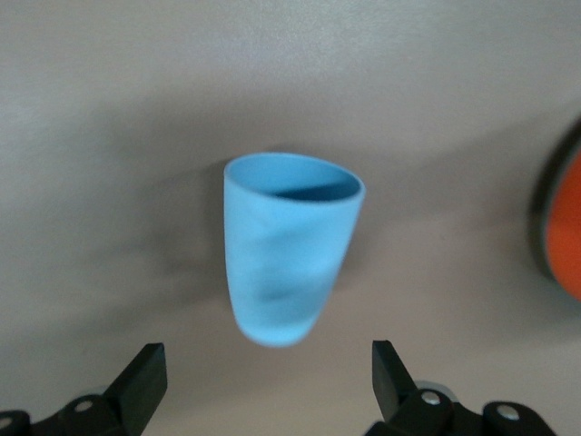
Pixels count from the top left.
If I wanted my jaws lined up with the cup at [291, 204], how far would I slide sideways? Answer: 1.0 cm right
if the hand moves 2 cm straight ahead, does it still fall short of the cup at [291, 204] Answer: No
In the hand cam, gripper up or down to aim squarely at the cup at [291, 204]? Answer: Up
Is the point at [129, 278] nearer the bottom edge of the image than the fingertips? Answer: No
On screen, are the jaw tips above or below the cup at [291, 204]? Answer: Below
